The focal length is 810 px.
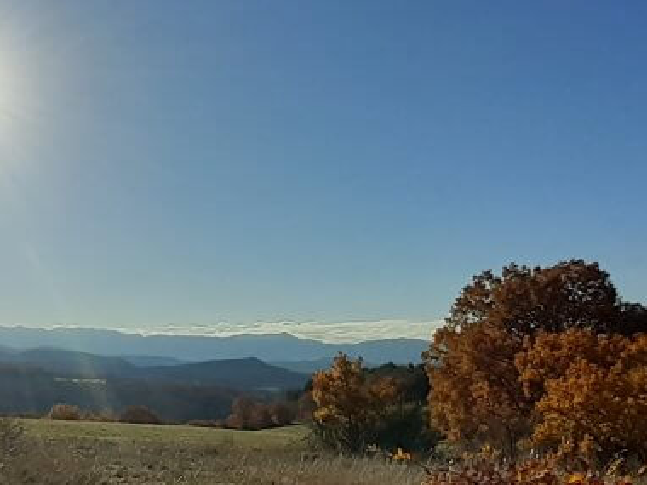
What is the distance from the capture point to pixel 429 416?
2936 cm

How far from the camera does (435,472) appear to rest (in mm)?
8344

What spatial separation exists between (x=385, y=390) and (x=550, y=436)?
39.0 ft

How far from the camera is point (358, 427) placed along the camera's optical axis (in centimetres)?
2791

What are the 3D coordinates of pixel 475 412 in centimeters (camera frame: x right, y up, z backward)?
(411, -481, -2362)

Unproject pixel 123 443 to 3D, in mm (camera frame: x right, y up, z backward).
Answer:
(-5331, -5323, -20668)

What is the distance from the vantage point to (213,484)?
466 inches

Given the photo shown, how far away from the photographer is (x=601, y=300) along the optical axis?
80.6 feet

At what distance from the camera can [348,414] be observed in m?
27.9

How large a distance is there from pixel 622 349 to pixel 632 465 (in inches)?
127

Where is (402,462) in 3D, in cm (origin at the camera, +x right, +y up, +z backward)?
(139, -412, -1547)

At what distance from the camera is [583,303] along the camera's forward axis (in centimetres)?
2465

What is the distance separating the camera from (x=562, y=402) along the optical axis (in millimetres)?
16755

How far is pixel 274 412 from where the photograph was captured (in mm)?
56374

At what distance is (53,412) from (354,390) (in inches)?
887
